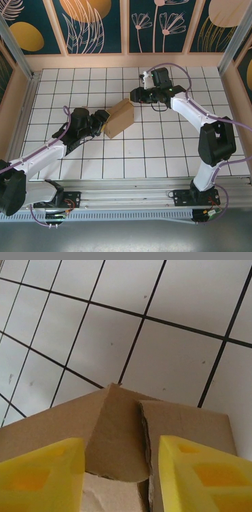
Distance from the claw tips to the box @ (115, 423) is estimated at 5 cm.
